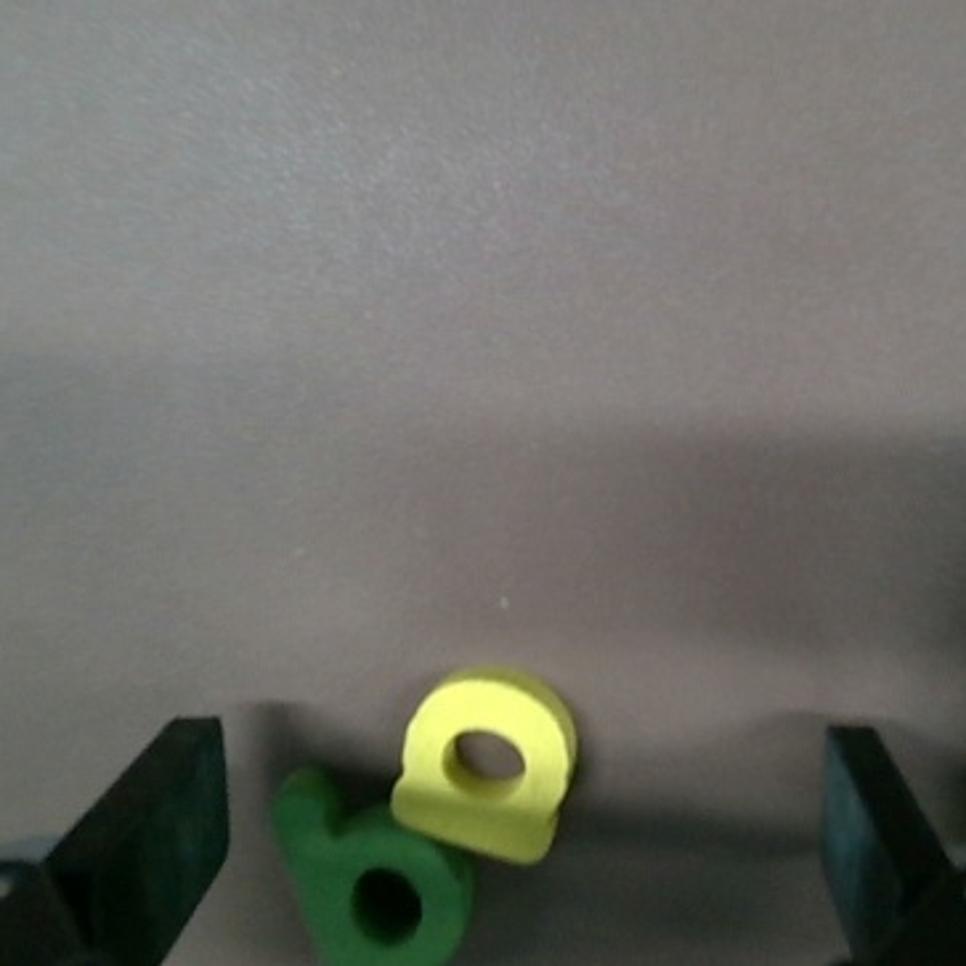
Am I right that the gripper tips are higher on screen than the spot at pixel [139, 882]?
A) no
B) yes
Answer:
B
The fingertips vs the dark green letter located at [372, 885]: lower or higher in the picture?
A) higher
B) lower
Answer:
A
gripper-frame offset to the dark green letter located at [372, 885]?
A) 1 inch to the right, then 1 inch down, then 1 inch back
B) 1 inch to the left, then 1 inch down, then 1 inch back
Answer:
B
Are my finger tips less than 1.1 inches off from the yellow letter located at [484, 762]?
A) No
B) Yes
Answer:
B
